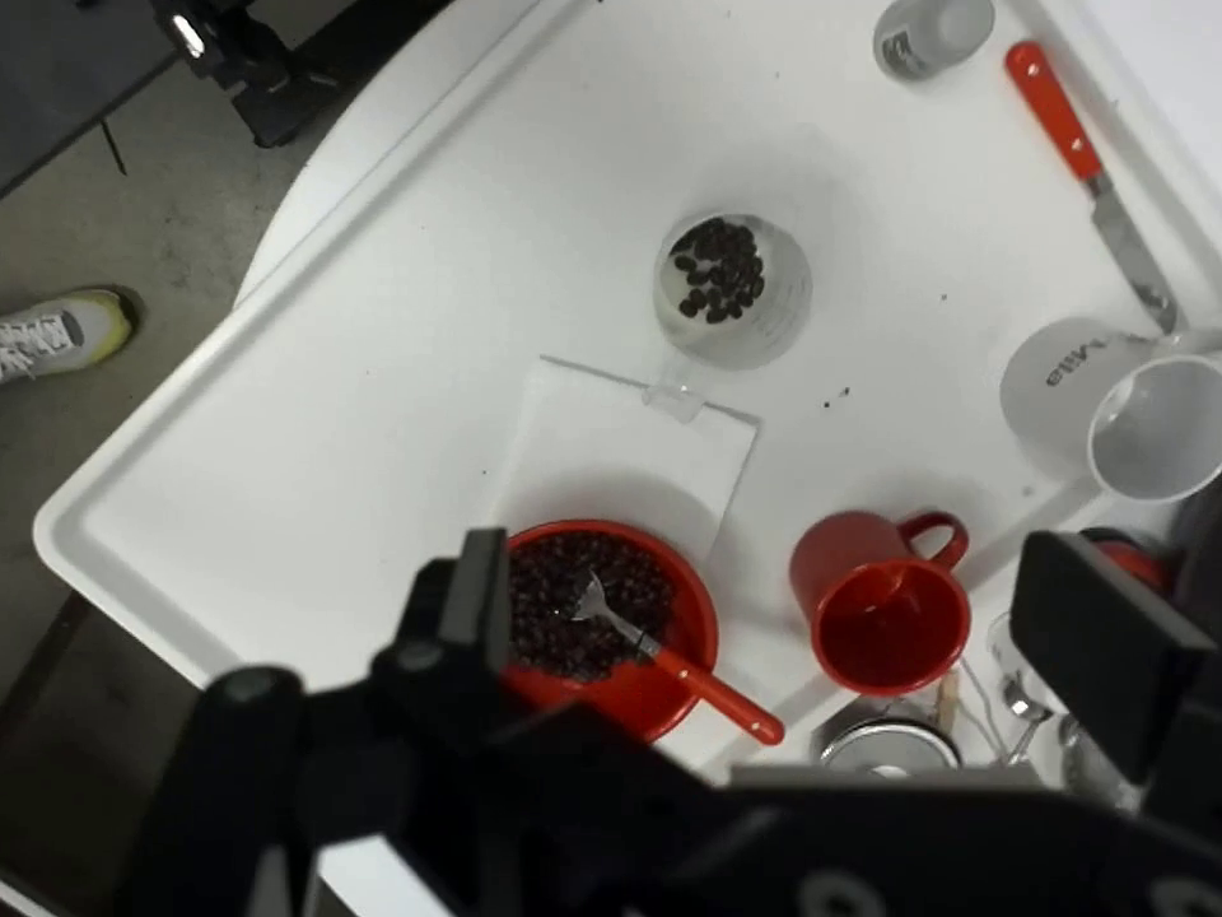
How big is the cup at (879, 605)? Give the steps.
Real size ≈ 11.0 cm
Edges: (879, 516), (879, 694)
Size in the image = 694 - 516 = 178 px
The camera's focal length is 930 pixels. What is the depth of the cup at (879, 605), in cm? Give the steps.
Distance = focal length × real size / size in the image = 930 × 11.0 / 178 = 57.5 cm
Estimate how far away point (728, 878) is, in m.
0.075
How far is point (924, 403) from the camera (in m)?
0.586
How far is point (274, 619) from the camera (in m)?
0.633
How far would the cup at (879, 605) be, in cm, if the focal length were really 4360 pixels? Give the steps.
Distance = focal length × real size / size in the image = 4360 × 11.0 / 178 = 269.4 cm
